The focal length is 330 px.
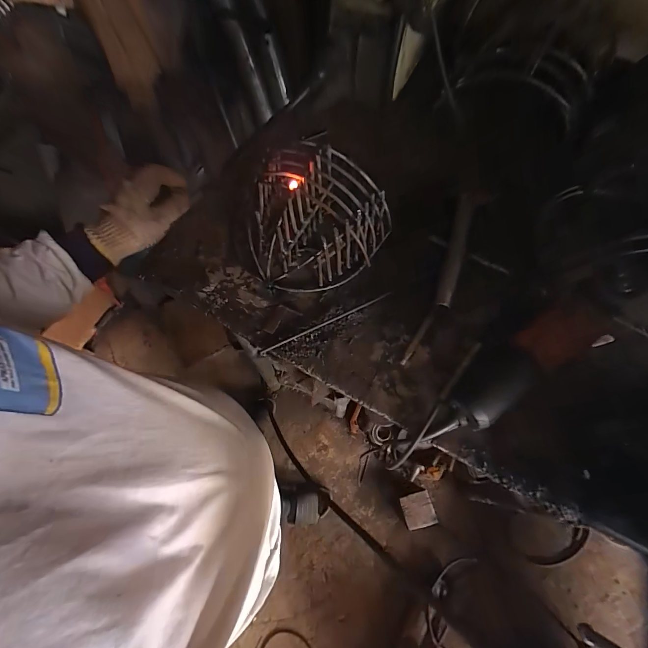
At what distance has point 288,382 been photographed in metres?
1.142

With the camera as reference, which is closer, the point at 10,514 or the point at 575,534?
the point at 10,514

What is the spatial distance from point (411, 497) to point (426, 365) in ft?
2.707

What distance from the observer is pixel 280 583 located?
1.072 meters

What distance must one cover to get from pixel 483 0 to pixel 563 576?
1566 mm

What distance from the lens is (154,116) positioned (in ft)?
2.895

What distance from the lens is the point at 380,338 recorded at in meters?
0.461

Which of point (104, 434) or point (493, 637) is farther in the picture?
point (493, 637)

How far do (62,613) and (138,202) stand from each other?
0.409m

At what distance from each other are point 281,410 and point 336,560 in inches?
21.31

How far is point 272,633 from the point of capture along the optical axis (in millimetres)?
1024

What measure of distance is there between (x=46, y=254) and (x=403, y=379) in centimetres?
45.5

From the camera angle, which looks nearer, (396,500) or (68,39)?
(68,39)

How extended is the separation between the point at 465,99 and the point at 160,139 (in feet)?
2.777

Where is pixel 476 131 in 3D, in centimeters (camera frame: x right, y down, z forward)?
(33.4, -42.1, 71.2)

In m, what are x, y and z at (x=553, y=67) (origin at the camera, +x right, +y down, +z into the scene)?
(0.351, -0.393, 0.497)

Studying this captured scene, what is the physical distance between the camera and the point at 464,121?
666mm

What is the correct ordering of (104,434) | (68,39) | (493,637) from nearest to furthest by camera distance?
(104,434), (68,39), (493,637)

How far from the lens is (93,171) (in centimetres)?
105.5

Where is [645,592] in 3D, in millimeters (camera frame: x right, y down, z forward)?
(1009, 844, 1021)

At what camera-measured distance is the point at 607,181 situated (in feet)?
1.673

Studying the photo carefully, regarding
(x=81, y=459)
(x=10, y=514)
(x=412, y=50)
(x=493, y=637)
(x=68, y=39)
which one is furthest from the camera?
(x=493, y=637)

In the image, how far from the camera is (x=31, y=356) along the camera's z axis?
21.9cm
